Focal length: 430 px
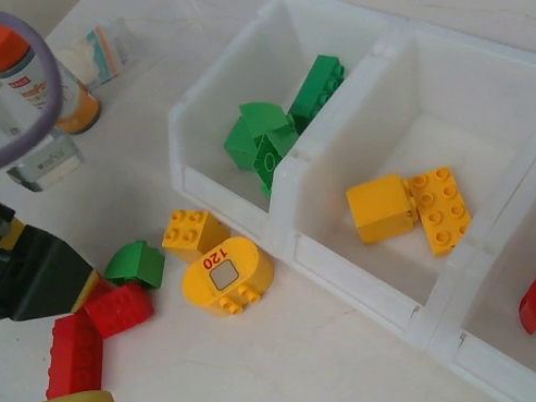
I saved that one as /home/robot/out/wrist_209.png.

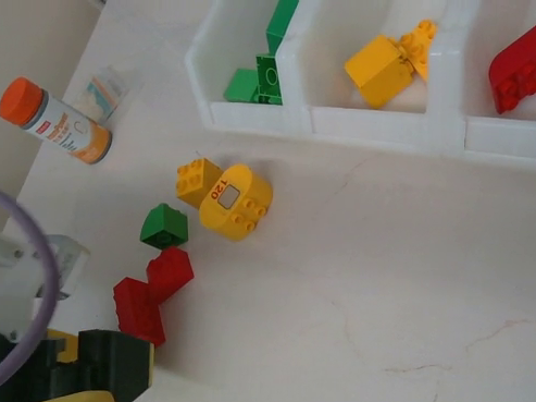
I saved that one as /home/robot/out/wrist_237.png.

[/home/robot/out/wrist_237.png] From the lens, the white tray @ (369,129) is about 298 mm away.
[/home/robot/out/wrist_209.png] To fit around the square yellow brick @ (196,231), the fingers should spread 38 mm.
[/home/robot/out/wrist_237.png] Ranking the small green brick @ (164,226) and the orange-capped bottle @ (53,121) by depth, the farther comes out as the orange-capped bottle.
